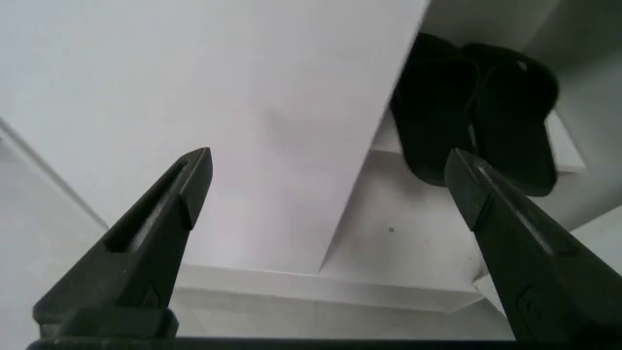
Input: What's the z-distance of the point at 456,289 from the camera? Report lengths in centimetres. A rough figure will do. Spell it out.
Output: Forty-four centimetres.
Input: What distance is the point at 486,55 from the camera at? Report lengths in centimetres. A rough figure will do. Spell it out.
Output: Thirty-four centimetres.
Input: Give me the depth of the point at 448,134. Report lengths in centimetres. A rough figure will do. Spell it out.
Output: Thirty-one centimetres.
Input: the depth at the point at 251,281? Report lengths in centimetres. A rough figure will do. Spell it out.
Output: Fifty-one centimetres.
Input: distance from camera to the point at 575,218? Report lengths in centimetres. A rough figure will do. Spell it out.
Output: Thirty-two centimetres.
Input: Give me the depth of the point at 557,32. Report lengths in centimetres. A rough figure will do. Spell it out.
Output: Thirty-six centimetres.
